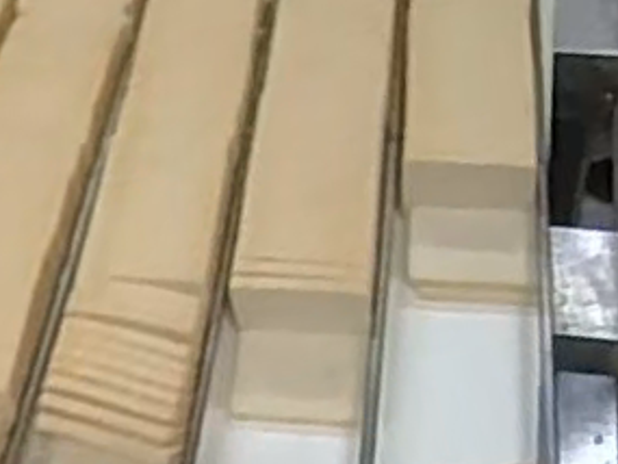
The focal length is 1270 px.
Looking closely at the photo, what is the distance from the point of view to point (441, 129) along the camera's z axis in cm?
76.7

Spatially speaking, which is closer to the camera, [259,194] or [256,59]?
[259,194]

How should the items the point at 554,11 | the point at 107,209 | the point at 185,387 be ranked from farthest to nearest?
the point at 554,11
the point at 107,209
the point at 185,387

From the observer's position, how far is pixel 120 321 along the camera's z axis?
0.689 meters

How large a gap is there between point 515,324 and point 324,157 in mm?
144

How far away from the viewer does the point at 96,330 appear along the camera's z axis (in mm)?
685

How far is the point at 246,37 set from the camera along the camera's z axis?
825mm

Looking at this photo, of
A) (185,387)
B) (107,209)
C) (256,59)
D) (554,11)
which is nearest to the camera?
(185,387)

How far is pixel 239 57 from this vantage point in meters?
0.815

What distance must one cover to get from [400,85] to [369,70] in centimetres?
2.2

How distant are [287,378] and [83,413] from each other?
114mm

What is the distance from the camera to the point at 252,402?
2.285 feet

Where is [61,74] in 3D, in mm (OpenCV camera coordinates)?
(-159, -101, 809)

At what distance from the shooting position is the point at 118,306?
2.280 ft

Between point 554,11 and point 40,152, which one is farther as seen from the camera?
point 554,11

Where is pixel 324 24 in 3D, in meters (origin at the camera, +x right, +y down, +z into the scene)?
(0.010, -0.135, 0.827)

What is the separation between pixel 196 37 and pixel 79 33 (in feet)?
0.260

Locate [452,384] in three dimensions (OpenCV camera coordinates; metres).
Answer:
(0.078, 0.083, 0.711)

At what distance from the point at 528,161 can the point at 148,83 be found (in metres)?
0.241

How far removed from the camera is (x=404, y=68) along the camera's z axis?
0.798 m

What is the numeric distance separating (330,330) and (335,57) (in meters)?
0.196

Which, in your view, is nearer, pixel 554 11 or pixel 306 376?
pixel 306 376

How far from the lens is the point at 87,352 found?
67.7cm
